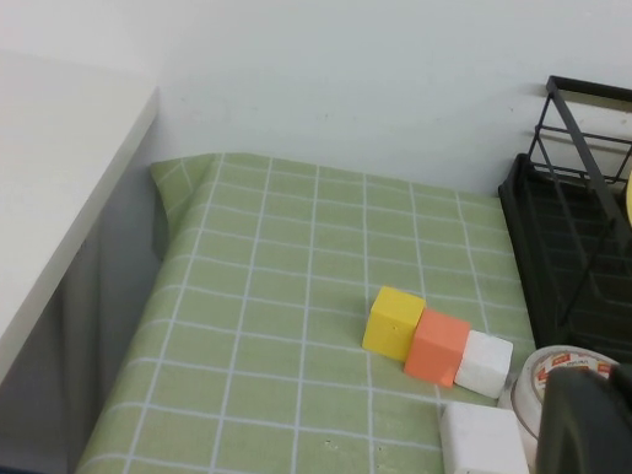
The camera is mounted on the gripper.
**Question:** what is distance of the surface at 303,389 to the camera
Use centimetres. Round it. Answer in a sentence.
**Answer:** The camera is 50 cm from the surface at 303,389.

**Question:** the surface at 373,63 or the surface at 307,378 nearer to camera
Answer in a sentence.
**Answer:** The surface at 307,378 is in front.

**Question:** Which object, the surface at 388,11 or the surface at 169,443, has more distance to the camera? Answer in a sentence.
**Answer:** That's the surface at 388,11.

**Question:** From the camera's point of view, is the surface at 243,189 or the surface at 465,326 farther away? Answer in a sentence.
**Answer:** It would be the surface at 243,189.

